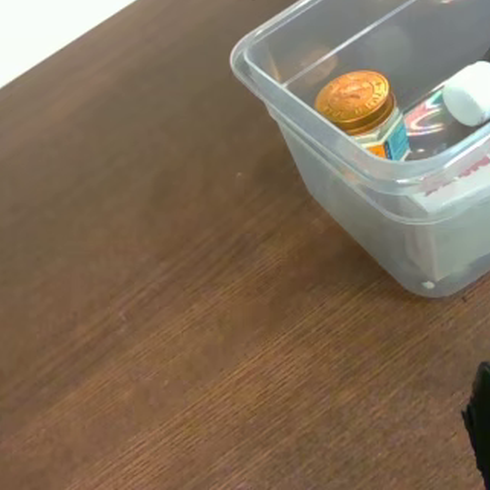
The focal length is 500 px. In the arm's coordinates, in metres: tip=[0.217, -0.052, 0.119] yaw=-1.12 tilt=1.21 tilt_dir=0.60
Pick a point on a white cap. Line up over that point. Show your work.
White cap: pixel (478, 93)
Where the gripper would land: below the image
Error right in the image ≈ 0.100 m
Error up in the image ≈ 0.183 m
Image right, in the arm's axes = (cos(yaw), sin(yaw)) = (cos(-1.12), sin(-1.12)) = (0.436, -0.900)
Image up, in the arm's axes = (-sin(yaw), cos(yaw)) = (0.900, 0.436)
Move = error right × image right + error up × image up = 0.100 × (0.436, -0.900) + 0.183 × (0.900, 0.436) = (0.208, -0.010) m
Target = tip + move = (0.217, -0.052) + (0.208, -0.010) = (0.425, -0.062) m
Distance to move = √(0.208² + (-0.010)²) = 0.208 m
Lined up already (within 0.02 m)? 0.208 ≥ 0.02, so no
